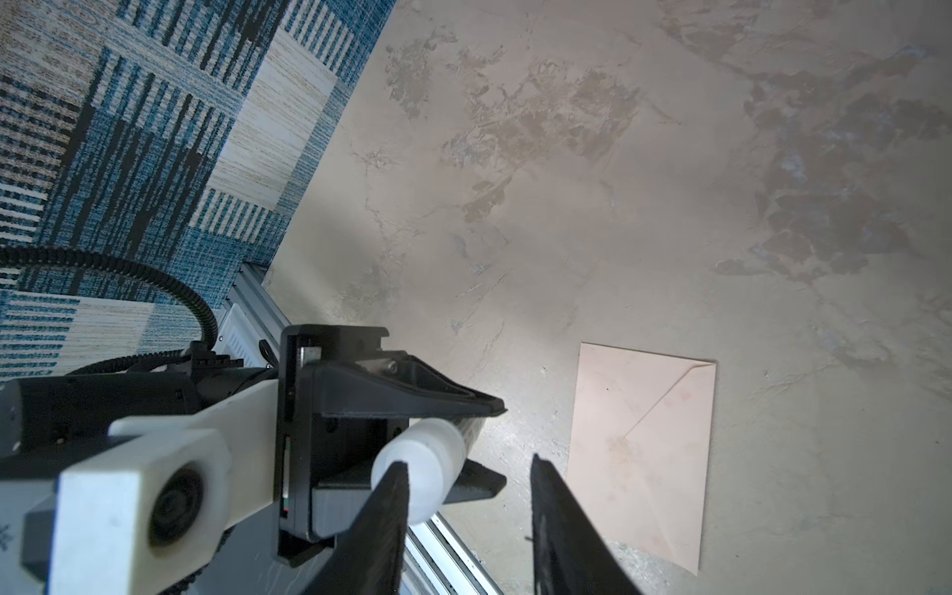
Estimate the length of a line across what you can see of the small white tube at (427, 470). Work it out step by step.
Actual span: about 2.5 cm
Edges: (395, 437), (448, 491)
Span in the image = sqrt((448 - 395)^2 + (491 - 437)^2) = 76 px
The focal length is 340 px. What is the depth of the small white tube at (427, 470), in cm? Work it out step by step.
Depth = focal length * actual span / span in the image = 340 * 2.5 / 76 = 11.2 cm
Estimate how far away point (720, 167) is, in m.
0.302
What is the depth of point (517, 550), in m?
0.344
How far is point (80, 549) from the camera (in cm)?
7.7
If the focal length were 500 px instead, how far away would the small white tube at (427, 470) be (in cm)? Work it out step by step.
Depth = focal length * actual span / span in the image = 500 * 2.5 / 76 = 16.4 cm
